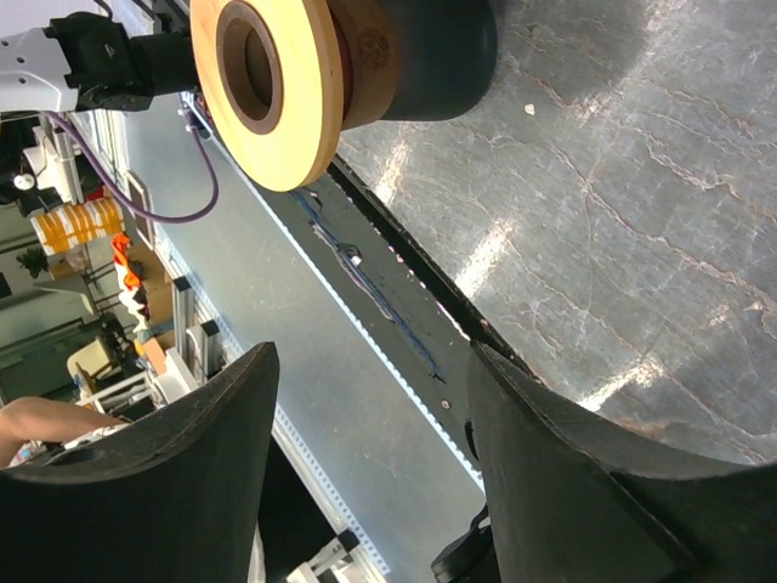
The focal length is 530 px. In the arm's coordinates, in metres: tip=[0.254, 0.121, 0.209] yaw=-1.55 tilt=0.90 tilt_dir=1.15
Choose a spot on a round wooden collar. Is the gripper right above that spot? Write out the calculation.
Round wooden collar: pixel (267, 54)
Spot straight below the gripper: (670, 188)
Offset right in the image ≈ -0.134 m
Offset up in the image ≈ 0.063 m
Image right, in the arm's axes = (cos(yaw), sin(yaw)) = (cos(-1.55), sin(-1.55)) = (0.021, -1.000)
Image up, in the arm's axes = (-sin(yaw), cos(yaw)) = (1.000, 0.021)
Move = offset right * image right + offset up * image up = -0.134 * (0.021, -1.000) + 0.063 * (1.000, 0.021) = (0.060, 0.135) m
New position = tip + move = (0.254, 0.121) + (0.060, 0.135) = (0.314, 0.256) m
Length of the move = sqrt(0.060^2 + 0.135^2) = 0.148 m
Lined up (within 0.02 m)? 0.148 >= 0.02, so no
